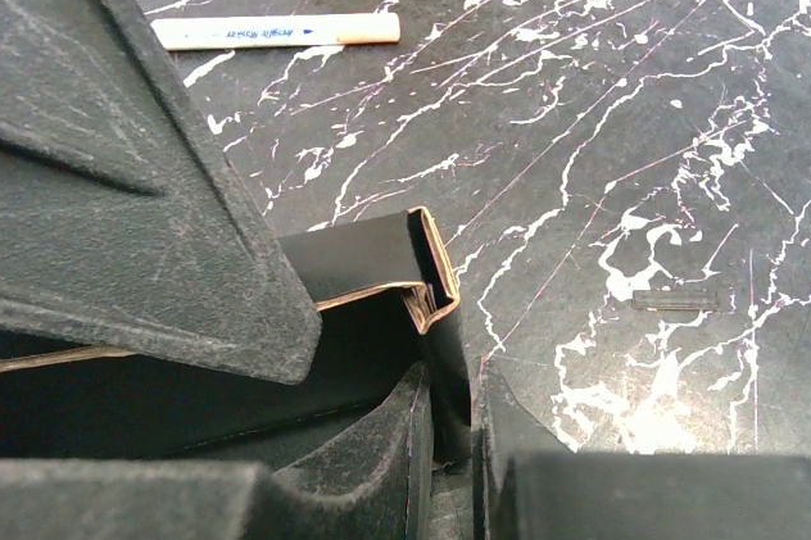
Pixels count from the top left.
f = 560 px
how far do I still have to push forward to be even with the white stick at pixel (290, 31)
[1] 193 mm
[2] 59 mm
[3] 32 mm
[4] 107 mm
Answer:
[1]
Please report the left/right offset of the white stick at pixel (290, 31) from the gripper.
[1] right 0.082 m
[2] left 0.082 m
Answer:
[2]
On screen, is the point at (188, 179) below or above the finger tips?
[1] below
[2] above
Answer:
[2]
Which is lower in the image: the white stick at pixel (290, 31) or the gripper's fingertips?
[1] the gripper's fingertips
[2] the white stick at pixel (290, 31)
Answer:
[1]
